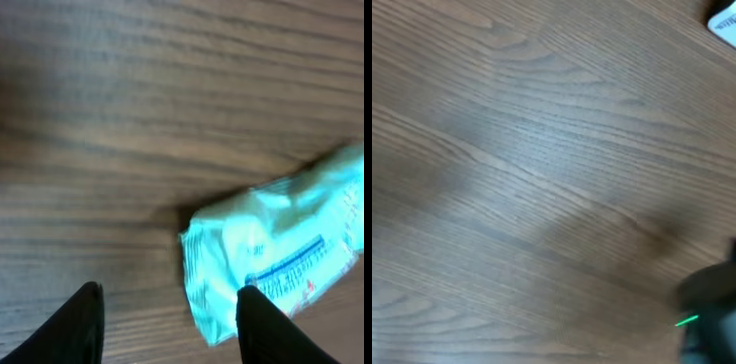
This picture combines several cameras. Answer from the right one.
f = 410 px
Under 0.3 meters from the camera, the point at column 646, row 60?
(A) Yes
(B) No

B

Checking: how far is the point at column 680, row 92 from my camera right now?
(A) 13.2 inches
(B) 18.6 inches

B

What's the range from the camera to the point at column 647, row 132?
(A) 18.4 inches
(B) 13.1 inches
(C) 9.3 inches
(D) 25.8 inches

A

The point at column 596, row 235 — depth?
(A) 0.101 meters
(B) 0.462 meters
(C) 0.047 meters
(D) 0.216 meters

B

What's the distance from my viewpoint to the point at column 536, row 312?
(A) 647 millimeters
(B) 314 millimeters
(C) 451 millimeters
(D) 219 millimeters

C

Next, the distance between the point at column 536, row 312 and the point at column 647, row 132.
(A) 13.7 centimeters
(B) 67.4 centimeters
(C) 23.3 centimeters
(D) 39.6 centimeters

C

